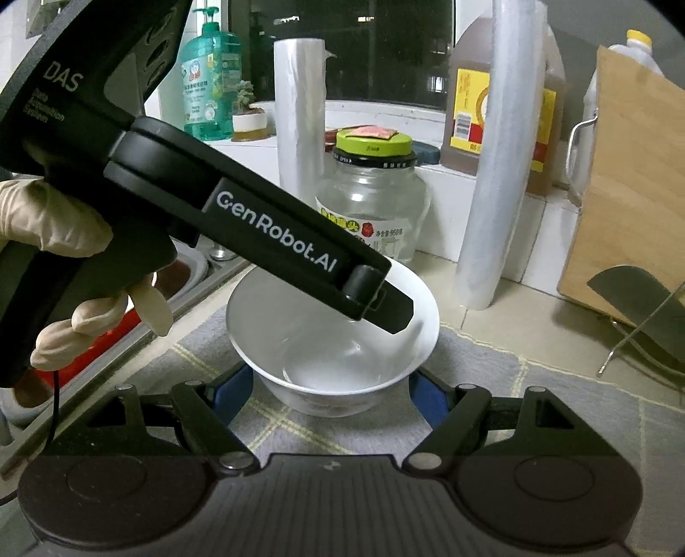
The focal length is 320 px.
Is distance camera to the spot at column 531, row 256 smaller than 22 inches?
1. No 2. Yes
2.
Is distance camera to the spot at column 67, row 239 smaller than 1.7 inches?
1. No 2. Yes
1.
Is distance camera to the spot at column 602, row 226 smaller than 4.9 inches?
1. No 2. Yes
1.
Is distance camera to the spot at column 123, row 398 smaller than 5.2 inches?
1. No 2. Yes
2.
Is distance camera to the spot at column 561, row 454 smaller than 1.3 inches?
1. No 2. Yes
1.
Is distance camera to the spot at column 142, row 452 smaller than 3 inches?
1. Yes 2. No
1.
